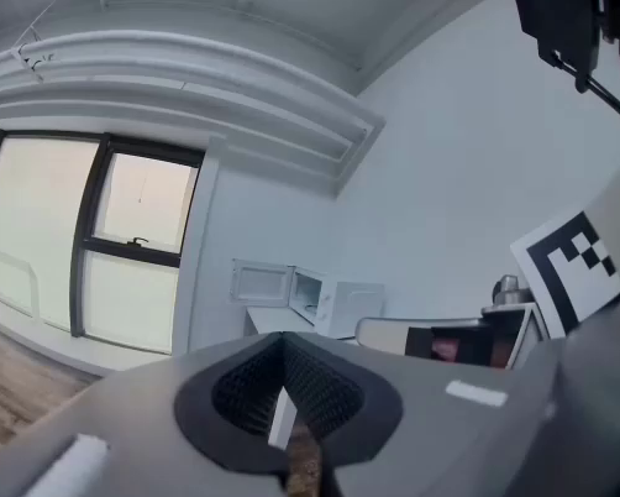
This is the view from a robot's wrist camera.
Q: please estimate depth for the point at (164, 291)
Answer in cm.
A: 109.3
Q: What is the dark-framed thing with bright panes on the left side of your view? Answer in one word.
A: Window
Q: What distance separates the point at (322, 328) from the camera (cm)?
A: 72.2
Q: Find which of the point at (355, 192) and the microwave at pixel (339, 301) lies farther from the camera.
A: point at (355, 192)
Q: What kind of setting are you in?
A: You are indoors, in a room with white walls.
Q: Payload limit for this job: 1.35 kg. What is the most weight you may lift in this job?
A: 1.35 kg
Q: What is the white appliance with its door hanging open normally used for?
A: It is normally used for heating food.
